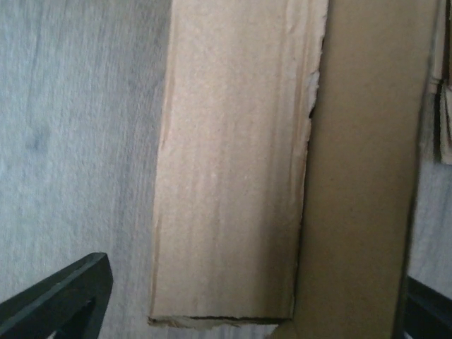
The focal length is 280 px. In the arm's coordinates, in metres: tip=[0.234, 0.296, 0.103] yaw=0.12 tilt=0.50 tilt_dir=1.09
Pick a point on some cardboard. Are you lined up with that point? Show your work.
Cardboard: at (244, 59)
Going straight down, the gripper lands at: (229, 268)
Offset right in the image: about 0.003 m
Offset up in the image: about 0.069 m
Image right, in the arm's axes = (cos(yaw), sin(yaw)) = (cos(0.12), sin(0.12)) = (0.993, 0.120)
Image up, in the arm's axes = (-sin(yaw), cos(yaw)) = (-0.120, 0.993)
Move = offset right * image right + offset up * image up = 0.003 * (0.993, 0.120) + 0.069 * (-0.120, 0.993) = (-0.005, 0.069) m
Goal = tip + move = (0.234, 0.296) + (-0.005, 0.069) = (0.229, 0.365) m
Length of the move = sqrt((-0.005)^2 + 0.069^2) = 0.069 m
Lined up (within 0.02 m)? 0.069 >= 0.02, so no
